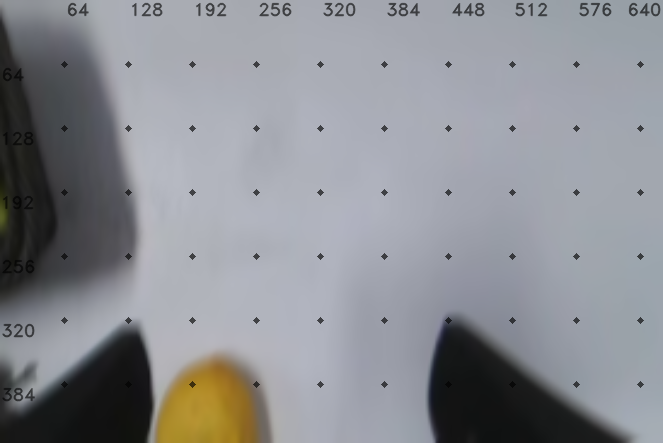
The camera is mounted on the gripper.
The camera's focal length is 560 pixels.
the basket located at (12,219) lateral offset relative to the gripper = left by 14 cm
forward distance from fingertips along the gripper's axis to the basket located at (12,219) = 16 cm
